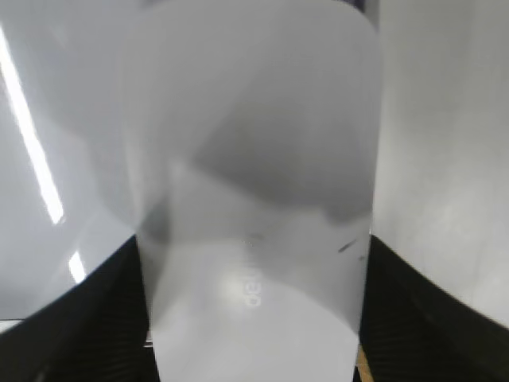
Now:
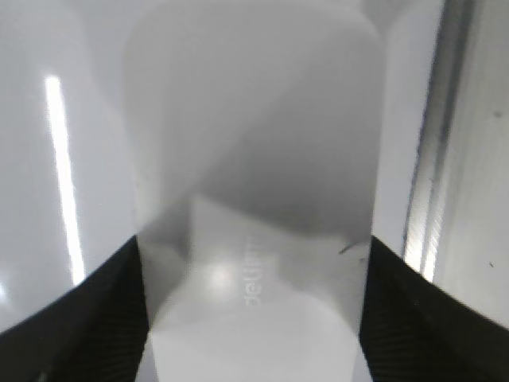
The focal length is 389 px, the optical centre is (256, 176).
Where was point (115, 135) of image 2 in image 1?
out of view
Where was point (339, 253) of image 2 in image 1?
moved
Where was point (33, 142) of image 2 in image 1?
out of view
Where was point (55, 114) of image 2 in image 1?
out of view
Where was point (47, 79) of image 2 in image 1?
out of view
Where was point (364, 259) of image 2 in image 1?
on the gripper
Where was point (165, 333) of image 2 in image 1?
moved
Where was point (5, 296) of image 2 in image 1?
out of view
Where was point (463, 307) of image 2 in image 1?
on the gripper
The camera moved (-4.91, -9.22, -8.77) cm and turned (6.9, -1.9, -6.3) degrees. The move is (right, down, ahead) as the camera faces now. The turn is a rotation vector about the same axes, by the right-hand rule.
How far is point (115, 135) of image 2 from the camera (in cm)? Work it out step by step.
In image 1: out of view, so can't triangulate
Estimated depth ≈ 21.7 cm
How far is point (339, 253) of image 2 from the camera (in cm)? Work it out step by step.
In image 1: it moved, so can't triangulate
Estimated depth ≈ 10.5 cm
